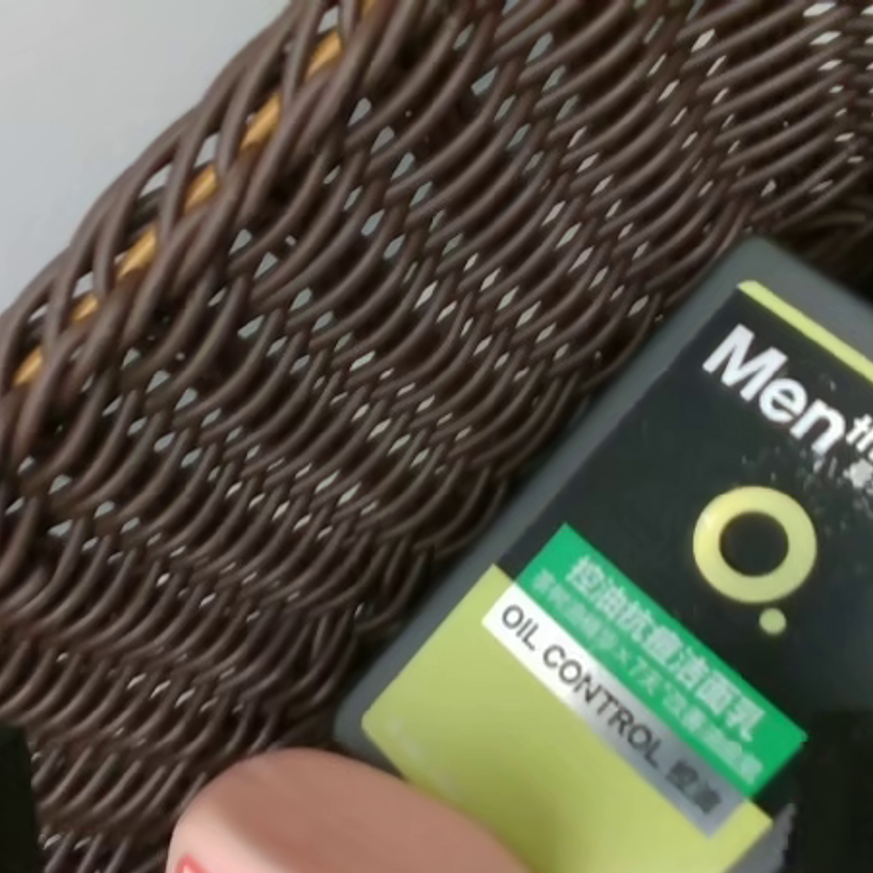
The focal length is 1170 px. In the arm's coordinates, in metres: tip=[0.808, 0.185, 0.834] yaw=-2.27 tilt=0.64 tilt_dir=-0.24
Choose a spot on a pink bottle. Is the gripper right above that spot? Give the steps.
Pink bottle: pixel (354, 850)
Spot straight below the gripper: (511, 729)
Error right in the image ~ -0.015 m
Error up in the image ~ -0.014 m
Image right, in the arm's axes = (cos(yaw), sin(yaw)) = (cos(-2.27), sin(-2.27)) = (-0.644, -0.765)
Image up, in the arm's axes = (-sin(yaw), cos(yaw)) = (0.765, -0.644)
Move = error right * image right + error up * image up = -0.015 * (-0.644, -0.765) + (-0.014) * (0.765, -0.644) = (-0.001, 0.020) m
New position = tip + move = (0.808, 0.185) + (-0.001, 0.020) = (0.807, 0.205) m
Length of the move = sqrt((-0.001)**2 + 0.020**2) = 0.02002 m
Lined up (within 0.02 m)? 0.02002 >= 0.02, so no
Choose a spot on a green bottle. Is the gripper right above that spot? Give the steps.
Green bottle: pixel (661, 640)
Spot straight below the gripper: (511, 729)
Error right in the image ~ 0.022 m
Error up in the image ~ 0.012 m
Image right, in the arm's axes = (cos(yaw), sin(yaw)) = (cos(-2.27), sin(-2.27)) = (-0.644, -0.765)
Image up, in the arm's axes = (-sin(yaw), cos(yaw)) = (0.765, -0.644)
Move = error right * image right + error up * image up = 0.022 * (-0.644, -0.765) + 0.012 * (0.765, -0.644) = (-0.005, -0.025) m
New position = tip + move = (0.808, 0.185) + (-0.005, -0.025) = (0.803, 0.160) m
Length of the move = sqrt((-0.005)**2 + (-0.025)**2) = 0.025 m
Lined up (within 0.02 m)? 0.025 >= 0.02, so no
